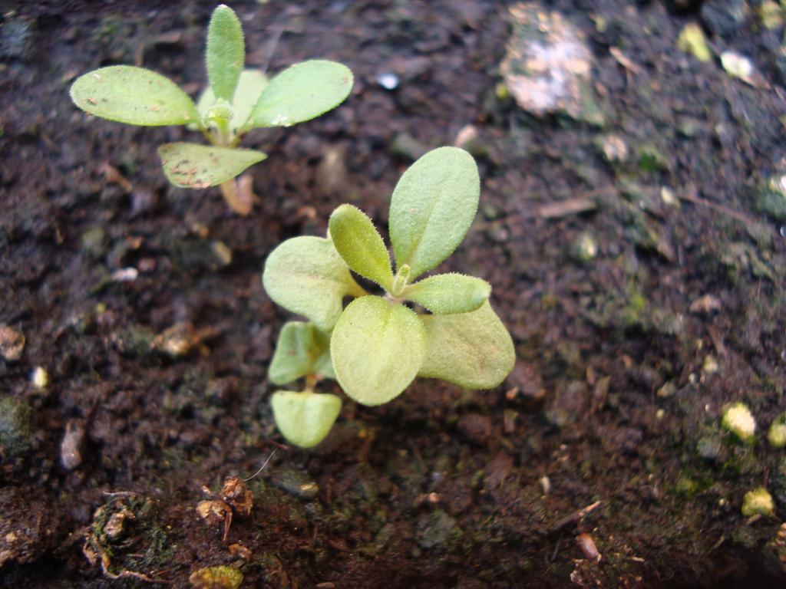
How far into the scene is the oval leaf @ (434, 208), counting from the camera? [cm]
Maybe 8.9 cm.
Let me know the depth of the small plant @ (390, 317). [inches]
3.5 in.
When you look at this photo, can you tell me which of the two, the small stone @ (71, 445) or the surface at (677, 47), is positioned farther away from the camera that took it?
My answer is the surface at (677, 47).
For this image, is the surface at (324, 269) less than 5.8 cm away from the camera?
No
